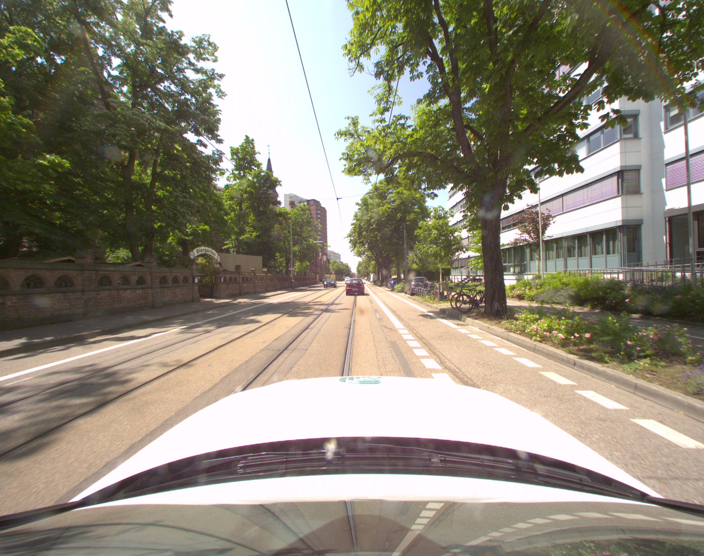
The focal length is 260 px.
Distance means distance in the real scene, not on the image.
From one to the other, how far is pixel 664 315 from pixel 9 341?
18836 millimetres

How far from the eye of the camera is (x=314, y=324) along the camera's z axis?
8.82 metres

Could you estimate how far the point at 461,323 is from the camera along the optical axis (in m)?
8.82

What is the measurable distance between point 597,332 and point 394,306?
9122 millimetres

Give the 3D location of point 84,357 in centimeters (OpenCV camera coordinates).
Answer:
(-613, 180, 591)

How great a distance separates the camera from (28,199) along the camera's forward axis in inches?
517

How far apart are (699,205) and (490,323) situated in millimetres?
14249

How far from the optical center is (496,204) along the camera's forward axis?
26.9 feet

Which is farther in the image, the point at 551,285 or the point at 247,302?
the point at 247,302

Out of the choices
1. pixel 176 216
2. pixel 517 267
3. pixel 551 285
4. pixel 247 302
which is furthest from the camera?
pixel 517 267

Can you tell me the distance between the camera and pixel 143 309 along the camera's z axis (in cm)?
1379

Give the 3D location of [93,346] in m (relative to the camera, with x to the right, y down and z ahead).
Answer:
(-7.18, 1.88, 7.16)

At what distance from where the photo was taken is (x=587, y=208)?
1696 cm

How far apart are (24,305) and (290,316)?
28.8 feet

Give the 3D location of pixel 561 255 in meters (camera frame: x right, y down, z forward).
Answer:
(15.38, -1.55, 19.80)

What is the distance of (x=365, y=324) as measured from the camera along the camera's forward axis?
865 cm

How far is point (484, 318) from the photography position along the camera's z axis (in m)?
8.57

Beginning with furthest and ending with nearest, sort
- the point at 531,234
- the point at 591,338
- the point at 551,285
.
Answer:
the point at 531,234 > the point at 551,285 > the point at 591,338

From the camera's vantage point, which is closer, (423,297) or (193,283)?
(423,297)

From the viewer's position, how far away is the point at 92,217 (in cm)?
1476

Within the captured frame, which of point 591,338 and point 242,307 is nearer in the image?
point 591,338

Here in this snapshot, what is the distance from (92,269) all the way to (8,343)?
461cm

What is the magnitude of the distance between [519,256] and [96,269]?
3017cm
